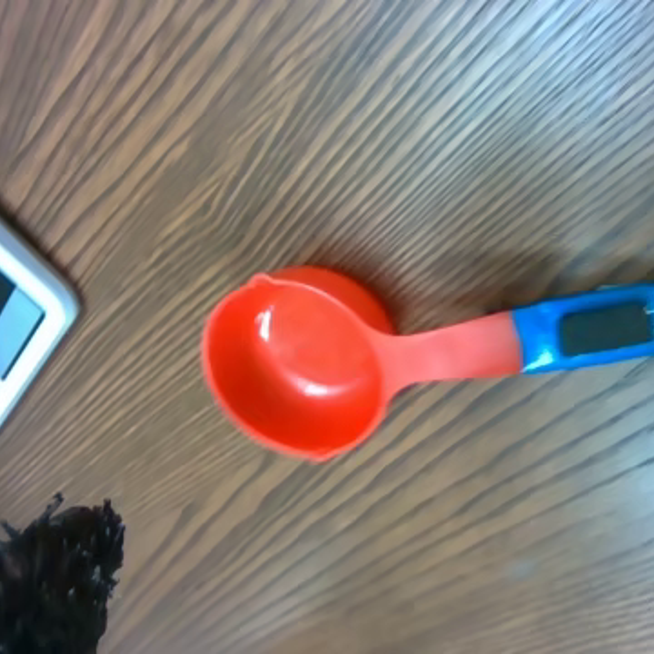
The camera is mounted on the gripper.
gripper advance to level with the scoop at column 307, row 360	11.5 cm.
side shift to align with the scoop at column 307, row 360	Left: 3.7 cm.
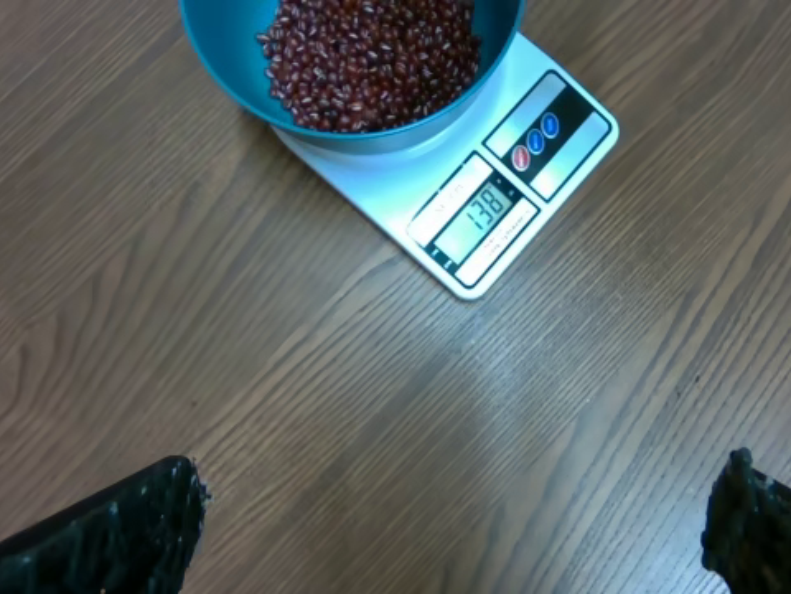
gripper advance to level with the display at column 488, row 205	25.0 cm.
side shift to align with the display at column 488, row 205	Right: 1.5 cm.
